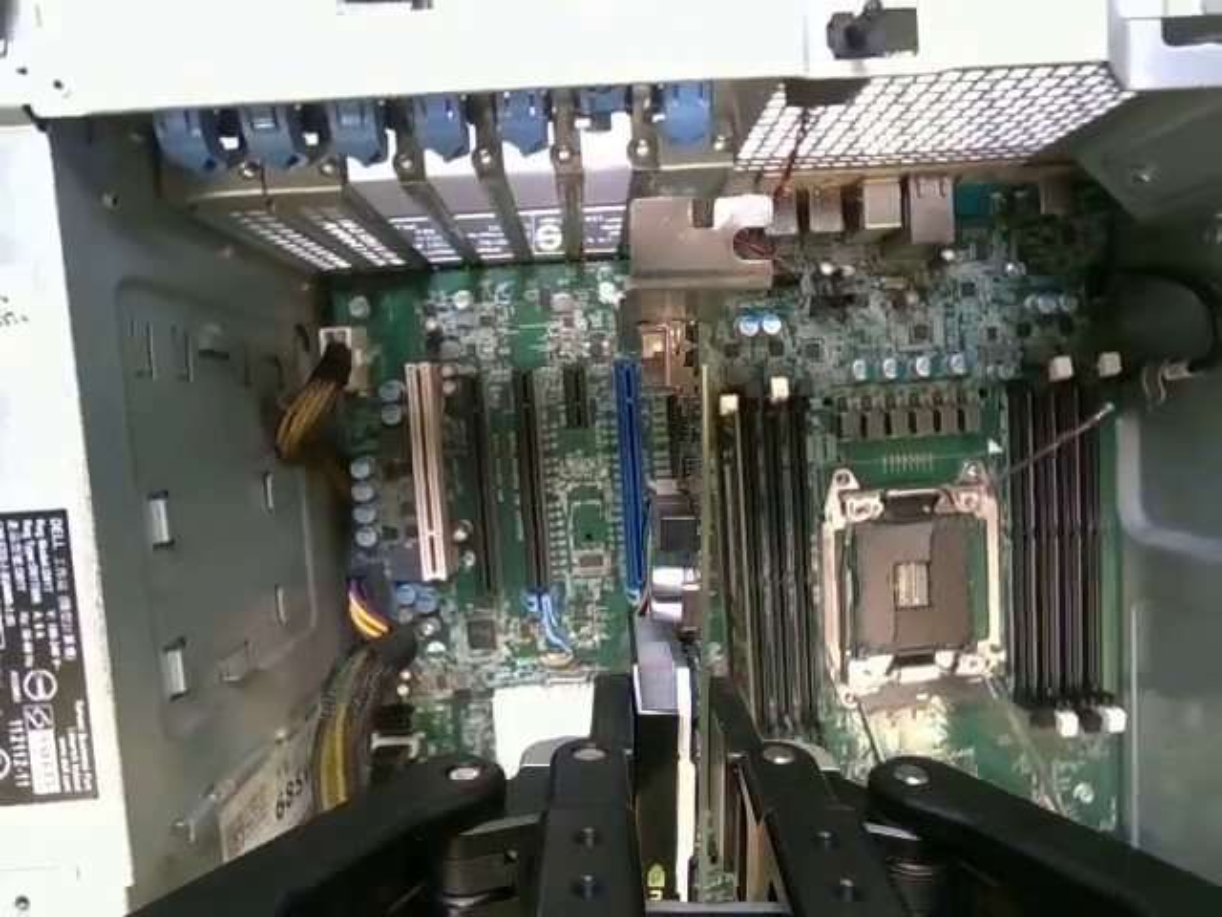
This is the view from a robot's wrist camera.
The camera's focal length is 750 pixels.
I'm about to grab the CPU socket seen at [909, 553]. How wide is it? From the image, the width of the CPU socket seen at [909, 553] is estimated at 8 centimetres.
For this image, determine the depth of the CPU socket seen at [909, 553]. Judging by eye, the CPU socket seen at [909, 553] is 31 centimetres from the camera.
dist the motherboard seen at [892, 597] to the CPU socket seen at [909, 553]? A straight line from the motherboard seen at [892, 597] to the CPU socket seen at [909, 553] would be 2 centimetres long.
